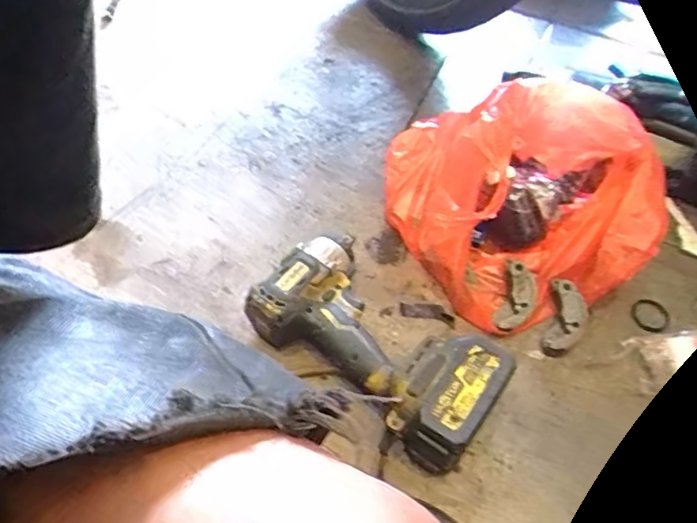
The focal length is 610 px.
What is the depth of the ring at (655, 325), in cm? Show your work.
Opposite edges: (630, 316), (670, 316)
True size ~ 4.5 cm
Size in the image = 670 - 630 = 40 px
Depth = focal length * true size / size in the image = 610 * 4.5 / 40 = 68.6 cm
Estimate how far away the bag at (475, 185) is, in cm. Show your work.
Opposite edges: (410, 252), (654, 144)
True size ~ 31.4 cm
Size in the image = sqrt((654 - 410)**2 + (252 - 144)**2) = 267 px
Depth = focal length * true size / size in the image = 610 * 31.4 / 267 = 71.7 cm
